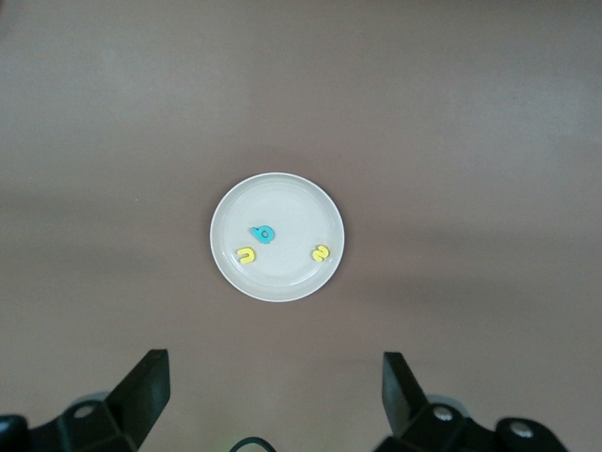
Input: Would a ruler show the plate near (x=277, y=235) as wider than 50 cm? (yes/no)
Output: no
